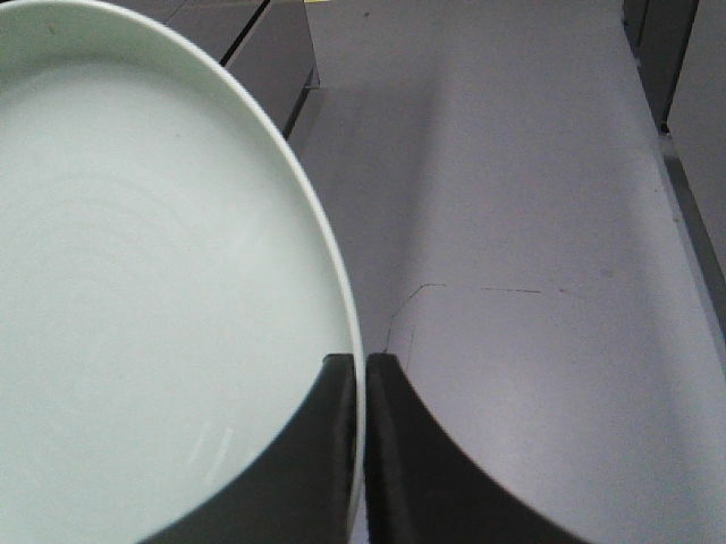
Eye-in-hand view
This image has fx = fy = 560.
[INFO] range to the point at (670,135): 5.4 feet.
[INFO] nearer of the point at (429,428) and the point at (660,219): The point at (429,428).
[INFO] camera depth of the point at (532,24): 8.2 feet.
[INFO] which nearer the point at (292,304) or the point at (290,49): The point at (292,304).
